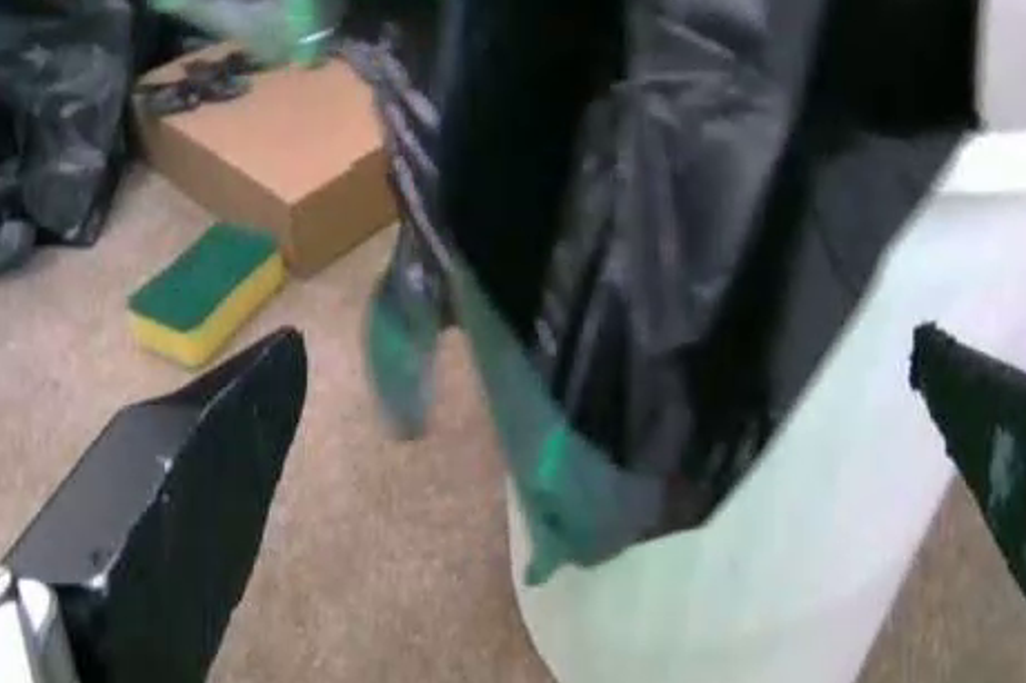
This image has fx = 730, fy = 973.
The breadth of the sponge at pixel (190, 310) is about 73 mm.
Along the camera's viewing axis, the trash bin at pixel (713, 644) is 300 mm out.
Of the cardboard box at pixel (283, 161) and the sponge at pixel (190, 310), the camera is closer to the sponge.
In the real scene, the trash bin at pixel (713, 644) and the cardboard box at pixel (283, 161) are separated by 490 mm, point to point.
